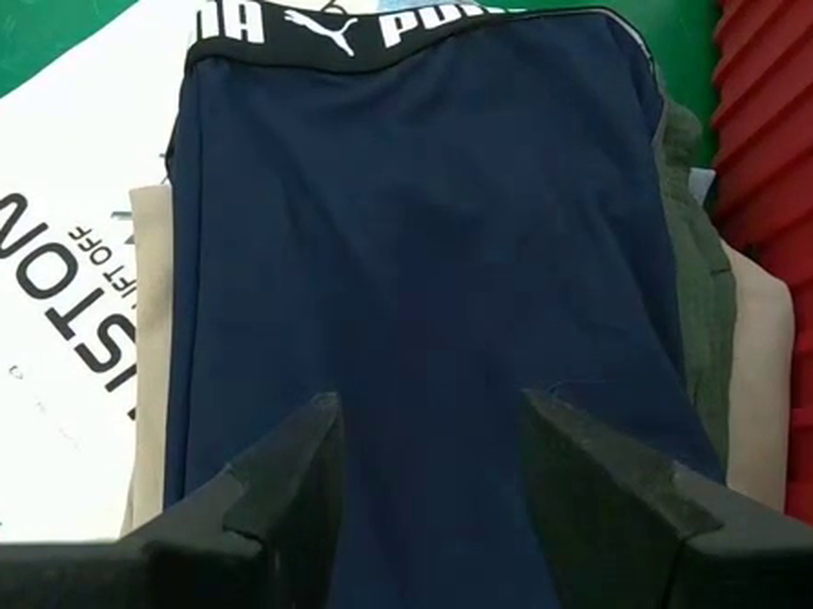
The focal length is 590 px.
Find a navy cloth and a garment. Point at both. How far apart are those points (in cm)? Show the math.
Navy cloth: at (427, 270), depth ≈ 21.5 cm
Garment: at (762, 336), depth ≈ 24.8 cm
Difference across the image ≈ 14.8 cm
Depth difference = 24.8 - 21.5 = 3.3 cm
Total distance = sqrt(difference across the image^2 + depth difference^2) = sqrt(14.8^2 + 3.3^2) = 15.2 cm
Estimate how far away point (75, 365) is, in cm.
30.3
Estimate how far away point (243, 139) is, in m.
0.224
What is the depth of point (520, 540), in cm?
20.0
